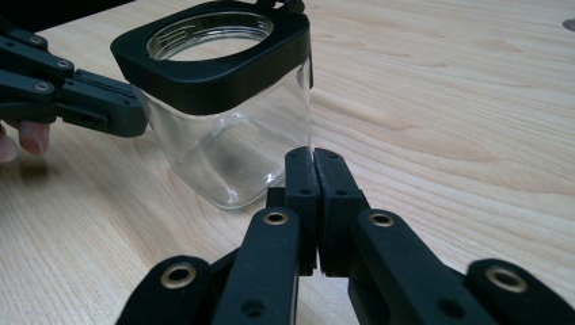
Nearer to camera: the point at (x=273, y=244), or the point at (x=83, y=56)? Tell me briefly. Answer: The point at (x=273, y=244) is closer.
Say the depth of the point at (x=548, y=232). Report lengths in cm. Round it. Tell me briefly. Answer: 14 centimetres or so.
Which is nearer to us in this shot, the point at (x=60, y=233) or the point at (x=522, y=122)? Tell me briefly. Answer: I'd say the point at (x=60, y=233).
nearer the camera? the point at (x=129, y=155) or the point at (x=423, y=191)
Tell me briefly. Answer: Pretty sure it's the point at (x=423, y=191).
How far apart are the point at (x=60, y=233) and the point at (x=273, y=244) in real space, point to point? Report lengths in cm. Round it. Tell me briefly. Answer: They're about 15 centimetres apart.
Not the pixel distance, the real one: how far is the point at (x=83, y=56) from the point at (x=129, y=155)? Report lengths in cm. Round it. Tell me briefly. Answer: About 20 centimetres.
